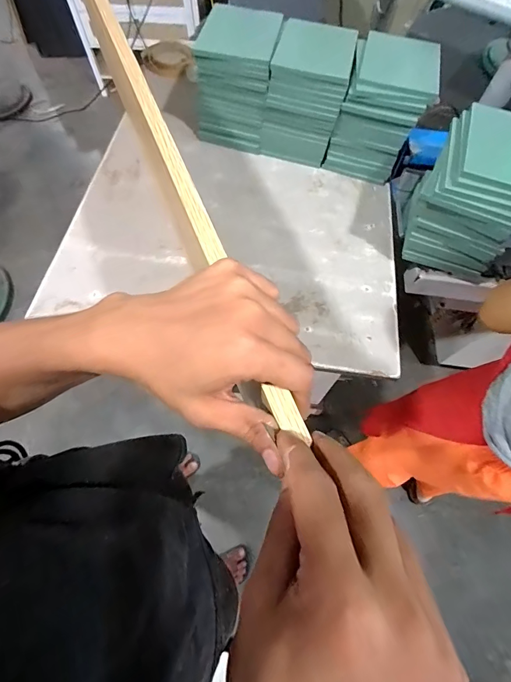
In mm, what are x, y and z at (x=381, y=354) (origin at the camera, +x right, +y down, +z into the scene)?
(237, 22, 660)

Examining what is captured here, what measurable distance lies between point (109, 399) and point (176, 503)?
0.916m

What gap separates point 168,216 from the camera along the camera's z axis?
81.6cm

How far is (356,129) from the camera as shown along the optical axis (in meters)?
0.713

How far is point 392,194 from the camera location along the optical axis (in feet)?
2.635

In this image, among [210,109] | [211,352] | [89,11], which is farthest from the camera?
[89,11]

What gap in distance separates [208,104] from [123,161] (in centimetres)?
24.6

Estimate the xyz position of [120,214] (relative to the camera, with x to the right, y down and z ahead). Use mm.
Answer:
(-305, -291, 795)

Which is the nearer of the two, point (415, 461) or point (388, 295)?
point (388, 295)

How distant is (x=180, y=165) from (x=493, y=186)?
49.0cm

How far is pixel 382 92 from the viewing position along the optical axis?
63.4 cm

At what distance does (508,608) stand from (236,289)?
1589 mm

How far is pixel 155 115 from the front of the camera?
0.319 m

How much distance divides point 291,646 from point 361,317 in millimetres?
612

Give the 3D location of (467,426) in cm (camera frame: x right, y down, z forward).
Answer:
(37.2, 14.5, 62.6)

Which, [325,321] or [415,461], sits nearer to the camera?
[325,321]

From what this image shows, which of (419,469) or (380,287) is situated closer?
(380,287)

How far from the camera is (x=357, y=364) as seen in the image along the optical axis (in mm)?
650

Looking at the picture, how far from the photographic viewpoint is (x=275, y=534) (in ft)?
0.607

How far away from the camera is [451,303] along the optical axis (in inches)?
39.89

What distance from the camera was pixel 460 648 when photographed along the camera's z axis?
121.5cm

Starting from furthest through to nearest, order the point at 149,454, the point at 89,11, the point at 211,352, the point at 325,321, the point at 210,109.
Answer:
1. the point at 89,11
2. the point at 210,109
3. the point at 325,321
4. the point at 149,454
5. the point at 211,352

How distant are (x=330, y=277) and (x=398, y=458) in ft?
1.615
